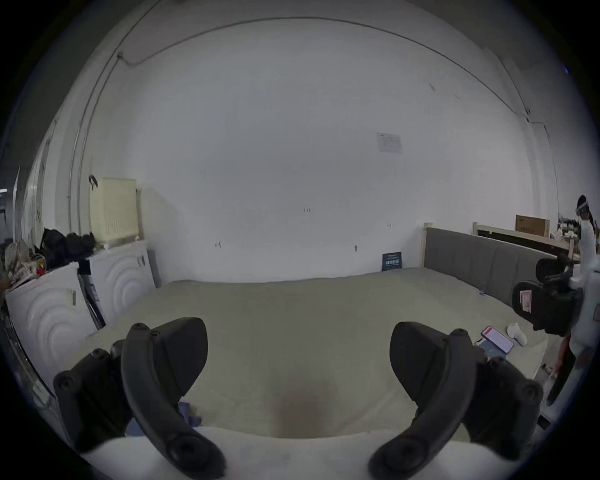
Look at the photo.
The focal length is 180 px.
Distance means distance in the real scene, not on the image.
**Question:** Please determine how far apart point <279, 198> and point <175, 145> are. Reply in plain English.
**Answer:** The Euclidean distance from point <279, 198> to point <175, 145> measures 94.5 centimeters.

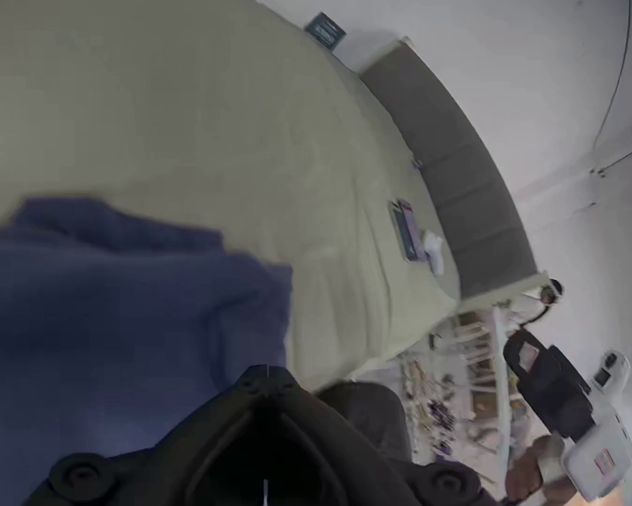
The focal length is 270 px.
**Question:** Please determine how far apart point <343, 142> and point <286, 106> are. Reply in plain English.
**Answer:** The Euclidean distance from point <343, 142> to point <286, 106> measures 15.8 centimeters.

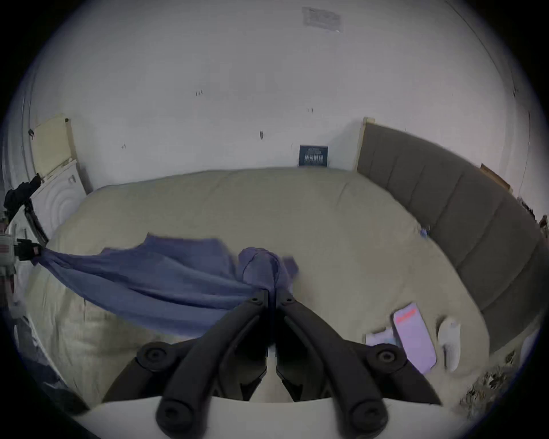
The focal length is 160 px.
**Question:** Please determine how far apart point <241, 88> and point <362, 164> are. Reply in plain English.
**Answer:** The Euclidean distance from point <241, 88> to point <362, 164> measures 77.9 centimeters.

